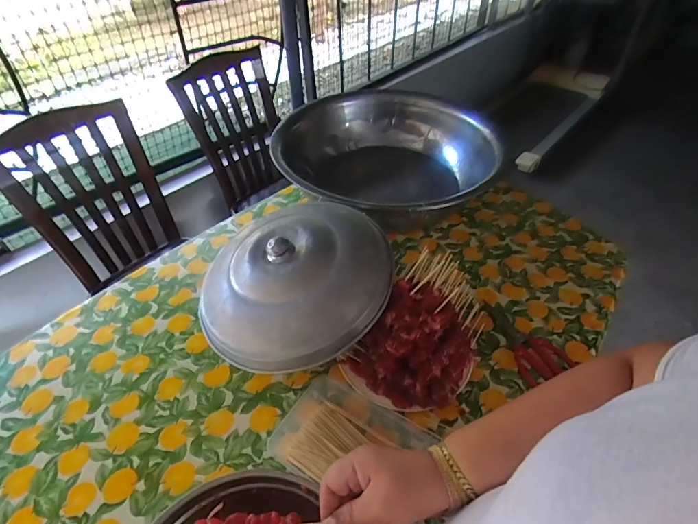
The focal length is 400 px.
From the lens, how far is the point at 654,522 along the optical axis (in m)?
0.173

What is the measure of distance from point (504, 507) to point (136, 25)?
1.592 metres

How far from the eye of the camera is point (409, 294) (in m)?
0.682

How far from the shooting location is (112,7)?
1208 mm

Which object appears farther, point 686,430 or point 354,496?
point 354,496

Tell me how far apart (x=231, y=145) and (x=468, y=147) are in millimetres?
935

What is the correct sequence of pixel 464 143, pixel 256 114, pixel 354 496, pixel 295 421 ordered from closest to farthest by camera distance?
pixel 354 496, pixel 295 421, pixel 464 143, pixel 256 114

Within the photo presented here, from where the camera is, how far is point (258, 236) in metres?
0.726

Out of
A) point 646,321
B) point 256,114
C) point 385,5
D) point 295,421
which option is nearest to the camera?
point 295,421

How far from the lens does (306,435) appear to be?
25.32 inches

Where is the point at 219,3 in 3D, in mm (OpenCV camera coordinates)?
(-469, -932, 1436)

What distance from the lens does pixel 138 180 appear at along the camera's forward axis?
4.349 ft

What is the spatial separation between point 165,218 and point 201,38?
670 millimetres

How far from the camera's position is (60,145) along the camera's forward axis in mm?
1156

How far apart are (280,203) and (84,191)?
0.640m

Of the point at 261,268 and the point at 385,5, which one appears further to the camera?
the point at 385,5

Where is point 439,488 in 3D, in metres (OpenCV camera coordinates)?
(0.081, 0.203, 0.356)

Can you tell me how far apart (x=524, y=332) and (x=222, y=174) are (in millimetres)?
1253

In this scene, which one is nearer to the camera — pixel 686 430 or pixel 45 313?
pixel 686 430

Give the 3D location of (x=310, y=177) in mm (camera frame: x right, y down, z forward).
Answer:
(-115, -255, 1199)

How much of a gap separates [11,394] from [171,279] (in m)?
0.342

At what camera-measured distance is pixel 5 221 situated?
132.7cm

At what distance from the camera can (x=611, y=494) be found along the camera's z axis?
0.636 feet
